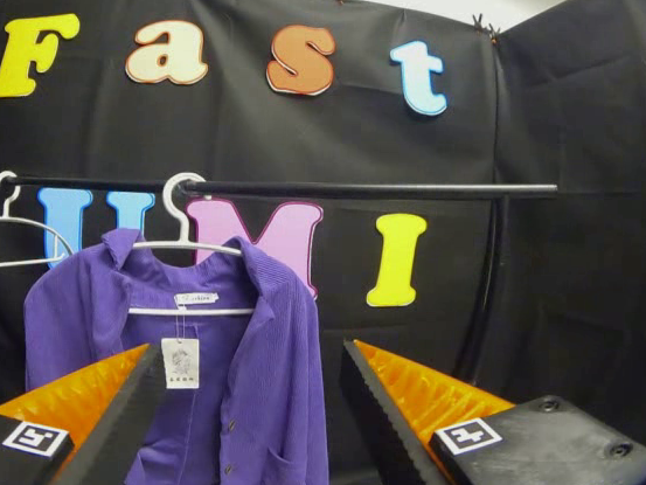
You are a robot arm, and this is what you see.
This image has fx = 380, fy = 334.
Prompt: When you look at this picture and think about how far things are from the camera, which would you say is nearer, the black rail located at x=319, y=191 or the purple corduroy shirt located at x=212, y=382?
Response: The black rail.

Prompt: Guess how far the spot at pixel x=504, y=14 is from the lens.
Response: 52.9 inches.

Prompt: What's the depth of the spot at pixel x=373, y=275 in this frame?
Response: 41.5 inches.

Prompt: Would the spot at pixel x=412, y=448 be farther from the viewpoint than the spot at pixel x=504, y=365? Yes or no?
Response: No.

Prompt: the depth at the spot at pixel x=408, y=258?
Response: 42.7 inches.

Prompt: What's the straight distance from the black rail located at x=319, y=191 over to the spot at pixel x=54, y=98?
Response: 34.3 inches.

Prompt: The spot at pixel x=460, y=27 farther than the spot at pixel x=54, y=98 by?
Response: 15.6 inches.

